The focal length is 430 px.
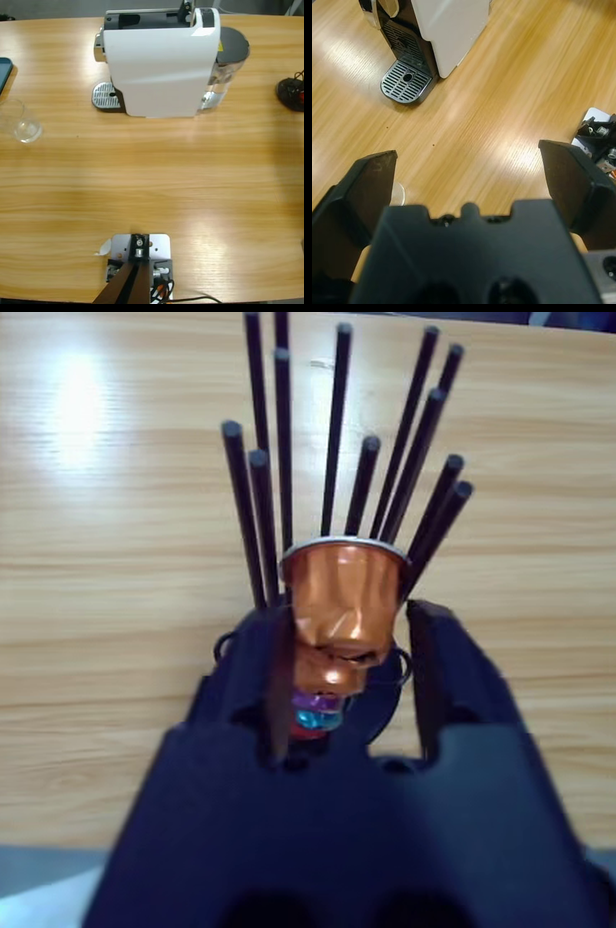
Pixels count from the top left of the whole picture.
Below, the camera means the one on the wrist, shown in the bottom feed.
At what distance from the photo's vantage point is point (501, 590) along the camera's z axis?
0.299 meters

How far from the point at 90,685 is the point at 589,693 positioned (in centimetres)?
31.6

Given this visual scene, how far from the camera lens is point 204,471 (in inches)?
12.97

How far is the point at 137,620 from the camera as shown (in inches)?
10.97

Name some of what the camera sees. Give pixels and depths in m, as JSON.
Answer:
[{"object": "orange capsule", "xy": [338, 595], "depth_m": 0.109}]

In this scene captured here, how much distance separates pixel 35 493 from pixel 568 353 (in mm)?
501

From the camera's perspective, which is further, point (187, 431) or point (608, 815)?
point (187, 431)

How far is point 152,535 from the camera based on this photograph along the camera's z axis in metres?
0.305

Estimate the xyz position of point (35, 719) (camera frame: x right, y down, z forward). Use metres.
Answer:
(-0.153, 0.056, 0.252)

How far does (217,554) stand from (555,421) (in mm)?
326

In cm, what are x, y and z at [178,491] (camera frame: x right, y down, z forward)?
(-9.4, -9.3, 32.1)

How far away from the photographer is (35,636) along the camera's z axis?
0.272 meters

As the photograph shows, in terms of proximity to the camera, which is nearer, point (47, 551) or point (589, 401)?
point (47, 551)

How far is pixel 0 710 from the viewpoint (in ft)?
0.831

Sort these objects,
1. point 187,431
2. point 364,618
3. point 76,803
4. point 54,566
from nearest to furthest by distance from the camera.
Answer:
point 364,618
point 76,803
point 54,566
point 187,431

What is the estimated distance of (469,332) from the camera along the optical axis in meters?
0.416

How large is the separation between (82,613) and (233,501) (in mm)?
126

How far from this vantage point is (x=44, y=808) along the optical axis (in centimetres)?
23.4
